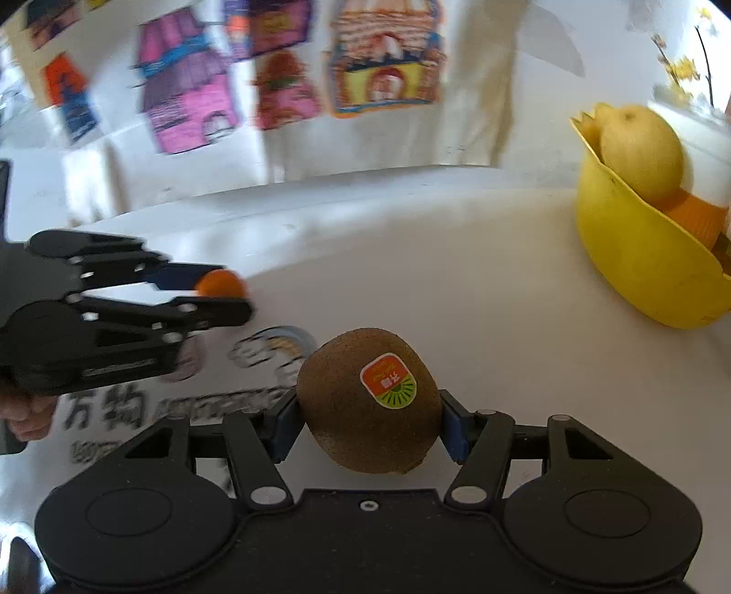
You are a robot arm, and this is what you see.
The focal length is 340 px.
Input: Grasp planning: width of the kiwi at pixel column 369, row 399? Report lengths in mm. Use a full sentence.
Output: The estimated width of the kiwi at pixel column 369, row 399 is 48 mm.
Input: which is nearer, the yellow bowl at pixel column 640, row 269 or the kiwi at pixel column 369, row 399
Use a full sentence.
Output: Weighing the yellow bowl at pixel column 640, row 269 against the kiwi at pixel column 369, row 399 for camera distance, the nearer is the kiwi.
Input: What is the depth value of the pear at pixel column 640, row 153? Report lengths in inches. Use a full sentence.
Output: The z-distance from the camera to the pear at pixel column 640, row 153 is 4.8 in.
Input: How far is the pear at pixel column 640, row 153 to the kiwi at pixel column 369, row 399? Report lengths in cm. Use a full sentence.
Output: distance from the pear at pixel column 640, row 153 to the kiwi at pixel column 369, row 399 is roughly 18.2 cm
